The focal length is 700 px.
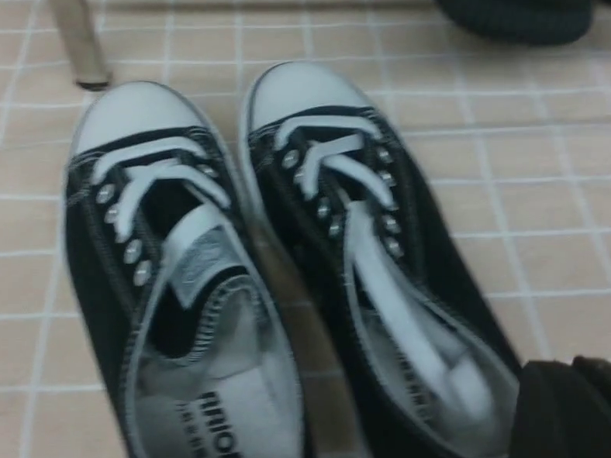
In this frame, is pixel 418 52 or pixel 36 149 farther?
pixel 418 52

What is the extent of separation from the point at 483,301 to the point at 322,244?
7.2 centimetres

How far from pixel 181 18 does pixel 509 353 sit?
1.133ft

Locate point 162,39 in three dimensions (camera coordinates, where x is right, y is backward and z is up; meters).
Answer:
(-0.099, -0.487, 0.131)

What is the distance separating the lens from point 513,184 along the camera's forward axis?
0.404 m

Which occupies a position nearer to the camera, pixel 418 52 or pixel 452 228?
pixel 452 228

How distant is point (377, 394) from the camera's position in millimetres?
252

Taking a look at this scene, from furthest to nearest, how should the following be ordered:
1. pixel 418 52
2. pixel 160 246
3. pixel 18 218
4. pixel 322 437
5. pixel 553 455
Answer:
pixel 418 52
pixel 18 218
pixel 322 437
pixel 160 246
pixel 553 455

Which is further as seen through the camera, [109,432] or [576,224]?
[576,224]

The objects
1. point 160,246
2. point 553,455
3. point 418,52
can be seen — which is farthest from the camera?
point 418,52

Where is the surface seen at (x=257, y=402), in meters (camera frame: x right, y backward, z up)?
(-0.020, -0.292, -0.073)

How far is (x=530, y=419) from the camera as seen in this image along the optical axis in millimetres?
109

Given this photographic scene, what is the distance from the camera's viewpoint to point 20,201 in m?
0.390

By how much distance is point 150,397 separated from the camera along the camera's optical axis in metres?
0.282

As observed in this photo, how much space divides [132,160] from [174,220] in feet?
0.200

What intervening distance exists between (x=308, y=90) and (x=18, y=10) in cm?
25.9

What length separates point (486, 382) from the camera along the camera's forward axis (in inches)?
10.37

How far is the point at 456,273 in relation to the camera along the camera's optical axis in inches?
11.85

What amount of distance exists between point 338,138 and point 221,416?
141 millimetres

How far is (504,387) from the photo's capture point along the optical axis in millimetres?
258

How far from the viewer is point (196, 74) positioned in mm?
464

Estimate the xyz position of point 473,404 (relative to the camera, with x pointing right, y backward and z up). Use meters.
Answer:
(0.062, -0.261, -0.066)

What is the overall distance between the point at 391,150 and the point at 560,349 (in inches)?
4.96
